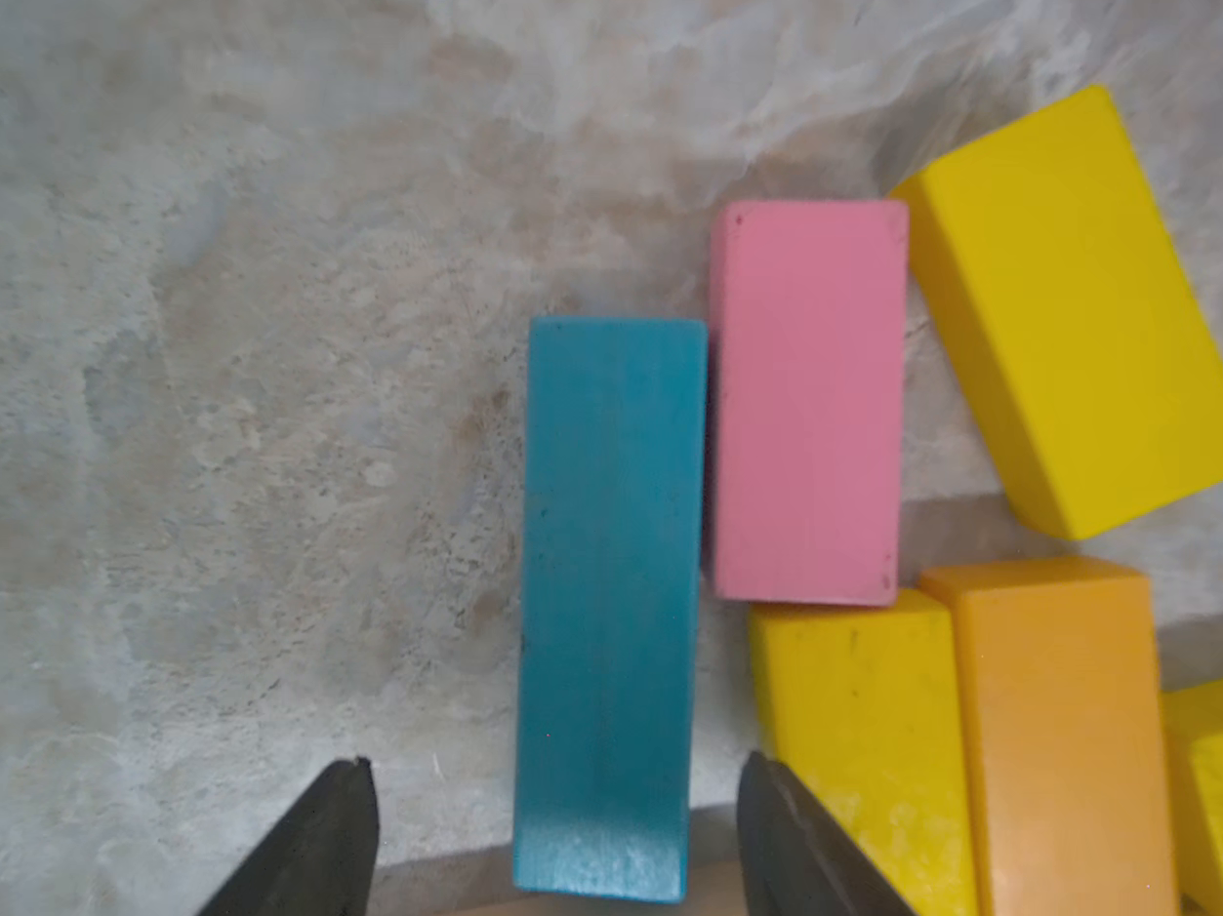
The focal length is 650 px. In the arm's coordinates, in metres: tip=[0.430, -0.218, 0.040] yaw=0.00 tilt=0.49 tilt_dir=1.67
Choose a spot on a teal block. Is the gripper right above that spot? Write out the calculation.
Teal block: at (608, 610)
Going straight down, the gripper lands at: (563, 748)
Gap right in the picture ≈ 0.008 m
Gap up in the picture ≈ 0.021 m
Picture right, in the arm's axes = (cos(yaw), sin(yaw)) = (cos(0.00), sin(0.00)) = (1.000, 0.000)
Picture up, in the arm's axes = (-sin(yaw), cos(yaw)) = (0.000, 1.000)
Move = gap right × picture right + gap up × picture up = 0.008 × (1.000, 0.000) + 0.021 × (0.000, 1.000) = (0.008, 0.021) m
Goal = tip + move = (0.430, -0.218) + (0.008, 0.021) = (0.438, -0.197) m
Distance to move = √(0.008² + 0.021²) = 0.022 m
Lined up (within 0.02 m)? 0.022 ≥ 0.02, so no
